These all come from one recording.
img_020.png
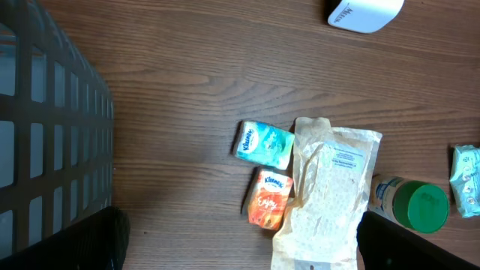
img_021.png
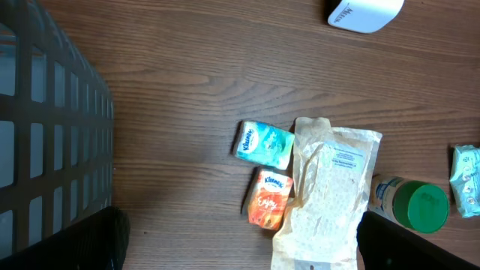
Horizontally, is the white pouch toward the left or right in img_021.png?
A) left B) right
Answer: B)
